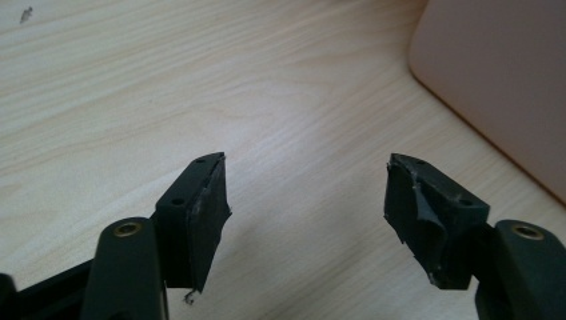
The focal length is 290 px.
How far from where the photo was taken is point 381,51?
173 millimetres

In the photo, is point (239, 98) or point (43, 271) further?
point (239, 98)

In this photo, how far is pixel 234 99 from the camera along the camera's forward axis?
0.508 feet

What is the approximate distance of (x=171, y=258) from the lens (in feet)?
0.226

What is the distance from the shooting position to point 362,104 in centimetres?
15.4

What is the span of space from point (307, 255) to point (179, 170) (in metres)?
0.070

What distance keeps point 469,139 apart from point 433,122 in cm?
1.9

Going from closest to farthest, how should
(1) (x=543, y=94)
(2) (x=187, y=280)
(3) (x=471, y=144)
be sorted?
(2) (x=187, y=280) < (1) (x=543, y=94) < (3) (x=471, y=144)

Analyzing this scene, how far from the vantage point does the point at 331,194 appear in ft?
0.432

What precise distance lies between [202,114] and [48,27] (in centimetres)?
12.3

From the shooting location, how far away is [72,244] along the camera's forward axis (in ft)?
0.389

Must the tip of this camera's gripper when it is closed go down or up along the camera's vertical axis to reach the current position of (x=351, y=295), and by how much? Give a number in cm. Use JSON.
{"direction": "down", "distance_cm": 4.5}

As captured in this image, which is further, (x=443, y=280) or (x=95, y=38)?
(x=95, y=38)

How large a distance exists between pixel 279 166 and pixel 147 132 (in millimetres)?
68

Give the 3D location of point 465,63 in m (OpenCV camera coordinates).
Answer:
(0.083, -0.044, 0.131)

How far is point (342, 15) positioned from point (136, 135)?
5.72 inches

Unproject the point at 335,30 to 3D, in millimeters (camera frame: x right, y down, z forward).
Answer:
(33, -82, 181)

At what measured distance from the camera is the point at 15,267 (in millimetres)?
114

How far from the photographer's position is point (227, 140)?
14.3cm

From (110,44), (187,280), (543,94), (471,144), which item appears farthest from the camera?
(110,44)

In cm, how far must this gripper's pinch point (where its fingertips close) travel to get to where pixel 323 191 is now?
2.2

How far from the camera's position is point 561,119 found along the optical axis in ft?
0.362

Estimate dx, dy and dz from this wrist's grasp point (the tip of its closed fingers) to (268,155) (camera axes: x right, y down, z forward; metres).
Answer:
(-0.016, -0.010, 0.026)

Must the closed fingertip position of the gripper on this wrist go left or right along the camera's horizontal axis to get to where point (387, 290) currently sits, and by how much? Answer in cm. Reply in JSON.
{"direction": "right", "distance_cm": 3.2}

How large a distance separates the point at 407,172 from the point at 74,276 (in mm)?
86

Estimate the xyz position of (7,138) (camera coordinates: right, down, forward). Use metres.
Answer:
(-0.136, -0.011, 0.142)

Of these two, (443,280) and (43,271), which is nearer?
(443,280)
